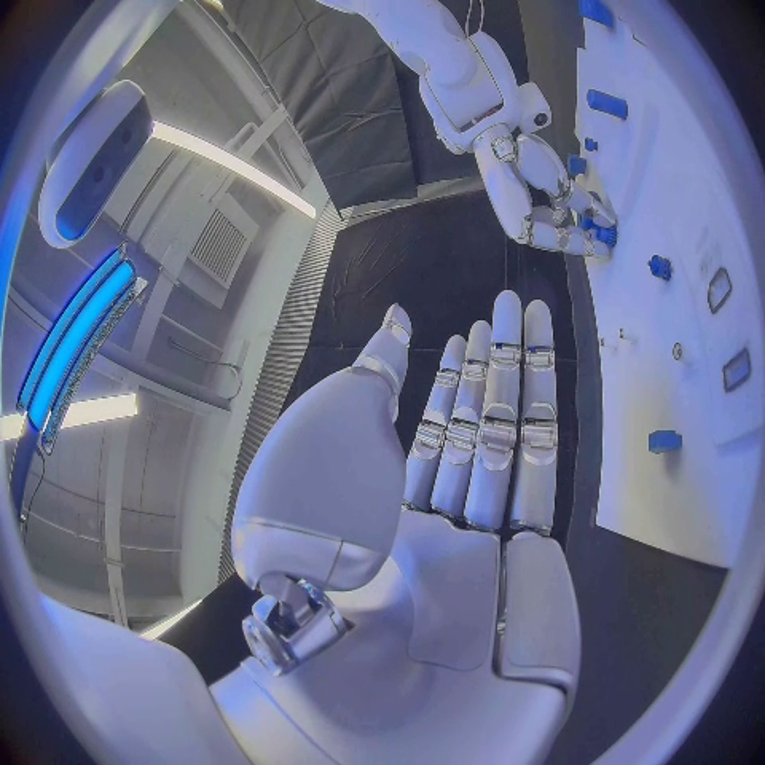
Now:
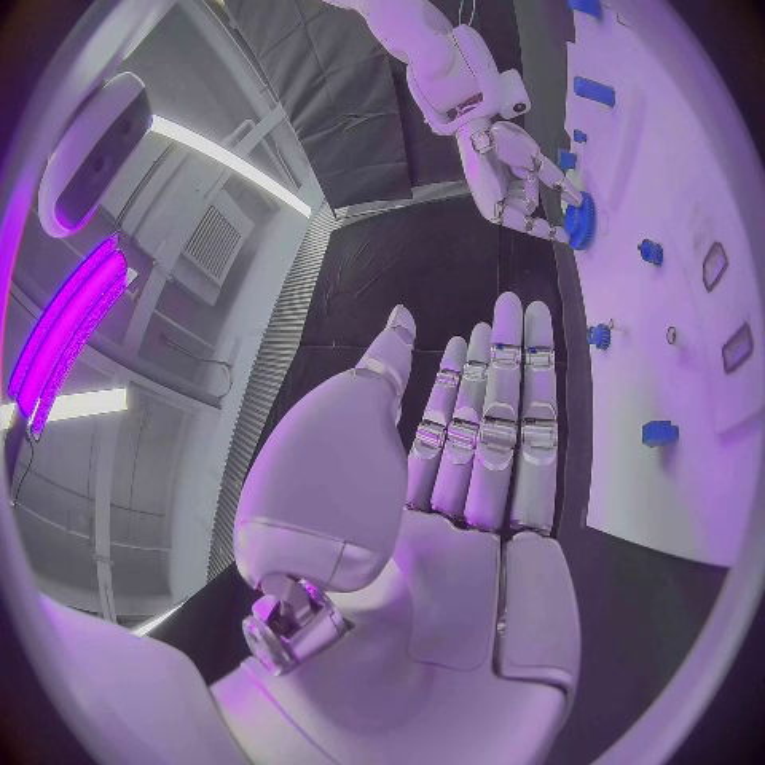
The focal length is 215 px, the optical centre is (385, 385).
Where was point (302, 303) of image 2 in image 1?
[309, 304]
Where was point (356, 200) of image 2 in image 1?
[361, 199]
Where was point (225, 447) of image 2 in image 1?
[235, 448]
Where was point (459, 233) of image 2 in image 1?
[466, 232]
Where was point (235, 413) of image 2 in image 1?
[244, 415]
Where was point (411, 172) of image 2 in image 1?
[416, 171]
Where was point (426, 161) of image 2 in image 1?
[431, 159]
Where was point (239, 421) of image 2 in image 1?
[249, 423]
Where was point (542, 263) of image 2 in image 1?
[549, 261]
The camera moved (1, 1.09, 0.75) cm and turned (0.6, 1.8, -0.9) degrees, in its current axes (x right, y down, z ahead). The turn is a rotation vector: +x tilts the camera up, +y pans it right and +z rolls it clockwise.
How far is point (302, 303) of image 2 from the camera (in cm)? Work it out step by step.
Same point in image 1: (309, 304)
Lens distortion: too large to triangulate
Depth ≈ 132.7 cm
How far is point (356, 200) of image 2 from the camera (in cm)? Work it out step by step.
Same point in image 1: (361, 199)
Lens distortion: too large to triangulate
Depth ≈ 120.9 cm
